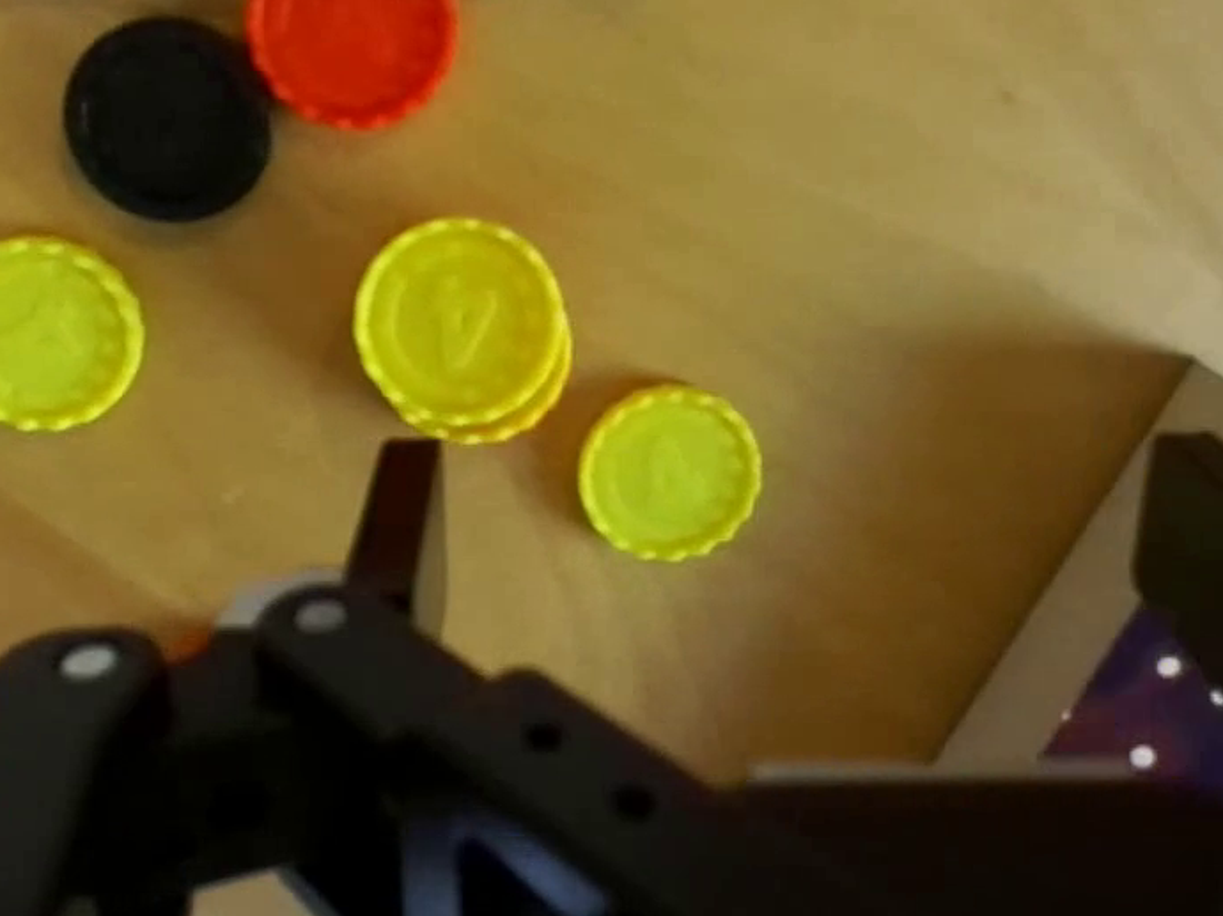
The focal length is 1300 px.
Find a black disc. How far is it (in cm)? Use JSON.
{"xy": [165, 117], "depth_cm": 20.0}
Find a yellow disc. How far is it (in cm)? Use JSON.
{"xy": [458, 316], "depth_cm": 19.8}
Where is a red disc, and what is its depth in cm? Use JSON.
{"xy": [353, 34], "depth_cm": 19.9}
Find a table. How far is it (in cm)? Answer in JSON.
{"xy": [1099, 29], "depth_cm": 21.1}
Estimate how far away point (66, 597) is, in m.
0.227
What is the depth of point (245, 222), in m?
0.210
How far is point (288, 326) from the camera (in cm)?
21.6
